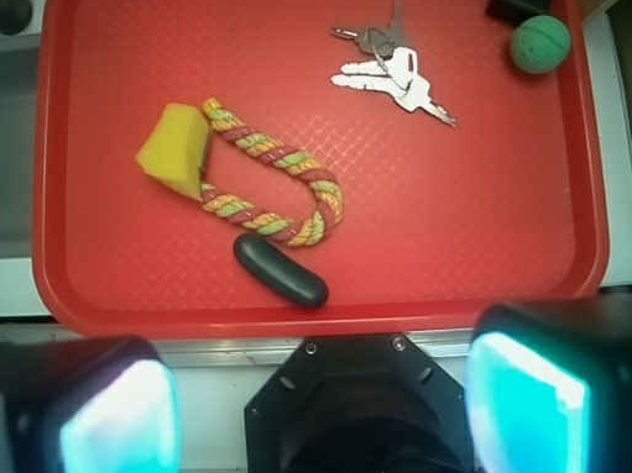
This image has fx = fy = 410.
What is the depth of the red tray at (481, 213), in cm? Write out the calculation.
Physical size ≈ 40.2 cm
Opposite edges: (37, 141), (594, 124)
Apparent size = √((594 − 37)² + (141 − 124)²) = 557 px
Distance = focal length × physical size / apparent size = 410 × 40.2 / 557 = 29.6 cm
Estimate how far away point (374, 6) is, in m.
0.306
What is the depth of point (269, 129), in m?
0.297
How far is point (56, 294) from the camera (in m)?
0.276
